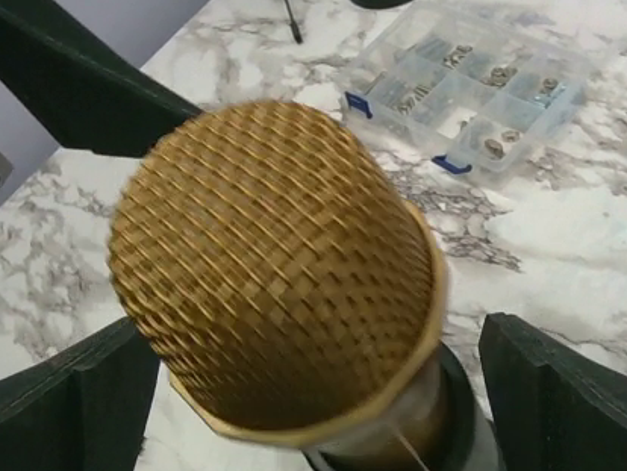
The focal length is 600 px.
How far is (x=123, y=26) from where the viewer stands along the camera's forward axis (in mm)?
775

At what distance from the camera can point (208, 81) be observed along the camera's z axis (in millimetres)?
708

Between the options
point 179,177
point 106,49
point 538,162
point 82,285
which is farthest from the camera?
point 82,285

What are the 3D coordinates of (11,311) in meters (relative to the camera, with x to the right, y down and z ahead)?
(-0.306, 0.077, 0.612)

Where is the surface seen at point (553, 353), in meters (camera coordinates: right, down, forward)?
(0.045, 0.022, 0.108)

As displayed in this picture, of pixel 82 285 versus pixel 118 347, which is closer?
pixel 118 347

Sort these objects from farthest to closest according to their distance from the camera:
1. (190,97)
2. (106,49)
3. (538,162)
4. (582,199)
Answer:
(190,97) > (538,162) > (582,199) > (106,49)

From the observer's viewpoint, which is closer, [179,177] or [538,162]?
[179,177]

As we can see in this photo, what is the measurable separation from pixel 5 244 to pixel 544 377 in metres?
0.686

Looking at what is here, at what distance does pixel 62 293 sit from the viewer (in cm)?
60.3

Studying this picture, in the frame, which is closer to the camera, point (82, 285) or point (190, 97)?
point (82, 285)

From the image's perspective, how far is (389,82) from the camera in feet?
1.880

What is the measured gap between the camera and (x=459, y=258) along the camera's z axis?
47.7 cm

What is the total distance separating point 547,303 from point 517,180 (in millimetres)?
117

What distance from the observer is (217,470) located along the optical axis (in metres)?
0.450

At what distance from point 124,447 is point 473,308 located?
1.191 ft

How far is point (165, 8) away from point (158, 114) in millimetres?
694

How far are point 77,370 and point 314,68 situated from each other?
0.591m

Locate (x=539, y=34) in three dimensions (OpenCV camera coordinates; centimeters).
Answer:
(22.3, -19.8, 57.8)

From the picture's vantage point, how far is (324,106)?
0.621 m

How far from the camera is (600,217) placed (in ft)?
1.492

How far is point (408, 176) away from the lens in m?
0.538

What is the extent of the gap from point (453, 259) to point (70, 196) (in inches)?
17.30
